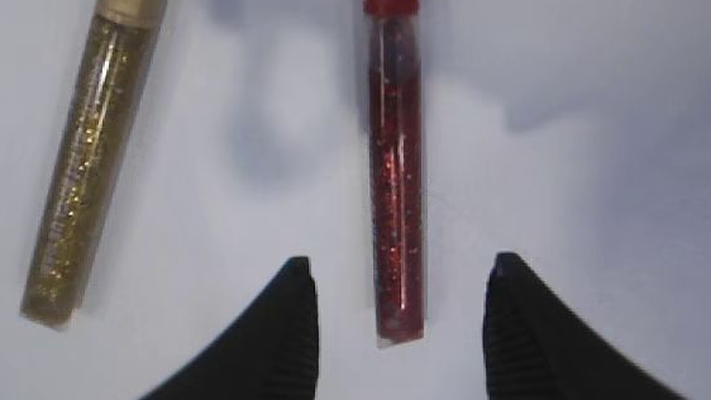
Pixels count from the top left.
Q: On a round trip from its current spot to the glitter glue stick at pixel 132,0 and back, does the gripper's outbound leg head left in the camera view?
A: Yes
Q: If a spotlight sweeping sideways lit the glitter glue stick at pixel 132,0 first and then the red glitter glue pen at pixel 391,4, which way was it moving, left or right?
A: Right
